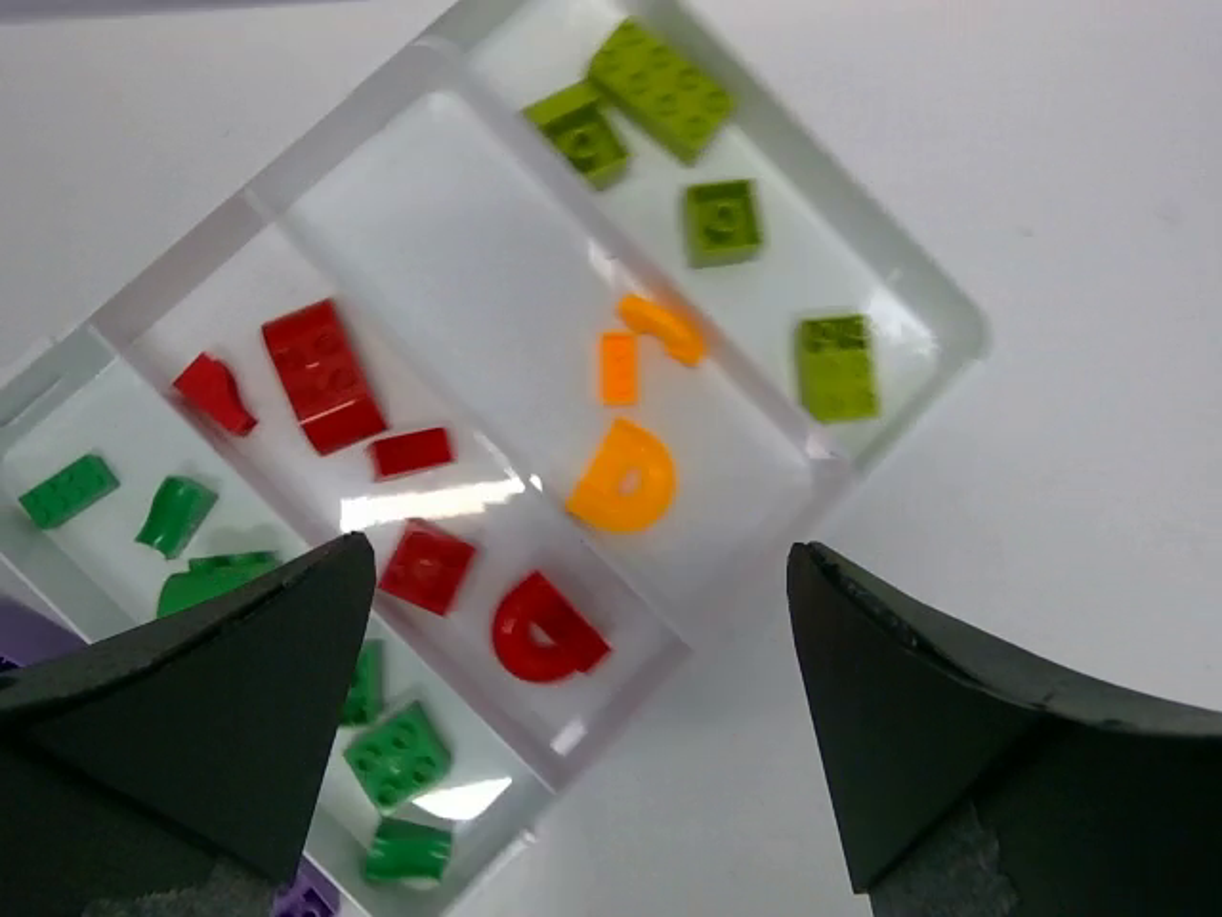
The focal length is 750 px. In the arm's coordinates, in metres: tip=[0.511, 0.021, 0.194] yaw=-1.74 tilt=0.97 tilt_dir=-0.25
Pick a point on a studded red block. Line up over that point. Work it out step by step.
Studded red block: at (325, 383)
Spot straight below the gripper: (547, 538)
Error right in the image ≈ -0.095 m
Error up in the image ≈ 0.063 m
Image right, in the arm's axes = (cos(yaw), sin(yaw)) = (cos(-1.74), sin(-1.74)) = (-0.168, -0.986)
Image up, in the arm's axes = (-sin(yaw), cos(yaw)) = (0.986, -0.168)
Move = error right * image right + error up * image up = -0.095 * (-0.168, -0.986) + 0.063 * (0.986, -0.168) = (0.078, 0.083) m
New position = tip + move = (0.511, 0.021) + (0.078, 0.083) = (0.589, 0.104) m
Distance to move = sqrt(0.078^2 + 0.083^2) = 0.114 m
Lined up before the move (within 0.02 m)? 0.114 >= 0.02, so no
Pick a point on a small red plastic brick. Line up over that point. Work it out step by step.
Small red plastic brick: at (205, 383)
Spot straight below the gripper: (547, 538)
Error right in the image ≈ -0.143 m
Error up in the image ≈ 0.062 m
Image right, in the arm's axes = (cos(yaw), sin(yaw)) = (cos(-1.74), sin(-1.74)) = (-0.168, -0.986)
Image up, in the arm's axes = (-sin(yaw), cos(yaw)) = (0.986, -0.168)
Move = error right * image right + error up * image up = -0.143 * (-0.168, -0.986) + 0.062 * (0.986, -0.168) = (0.085, 0.131) m
New position = tip + move = (0.511, 0.021) + (0.085, 0.131) = (0.596, 0.152) m
Distance to move = sqrt(0.085^2 + 0.131^2) = 0.156 m
Lined up before the move (within 0.02 m)? 0.156 >= 0.02, so no
